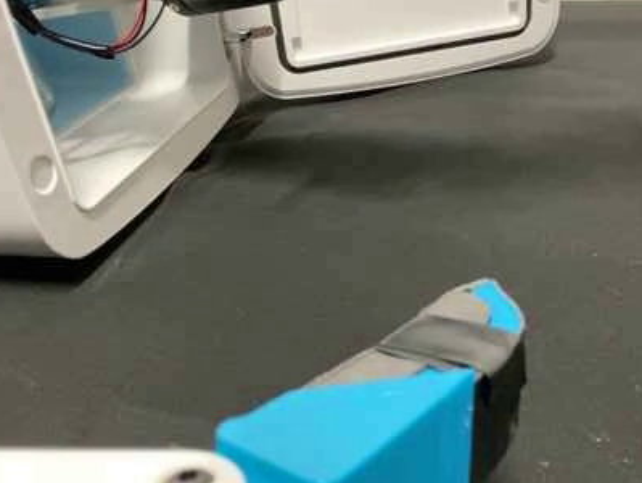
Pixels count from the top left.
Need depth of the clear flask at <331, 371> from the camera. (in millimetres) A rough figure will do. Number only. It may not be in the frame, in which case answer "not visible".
not visible
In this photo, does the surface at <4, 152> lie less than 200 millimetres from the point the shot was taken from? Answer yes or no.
no
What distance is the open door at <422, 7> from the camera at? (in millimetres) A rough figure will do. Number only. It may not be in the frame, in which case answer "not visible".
560
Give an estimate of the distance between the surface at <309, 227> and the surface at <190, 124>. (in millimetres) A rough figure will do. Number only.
139
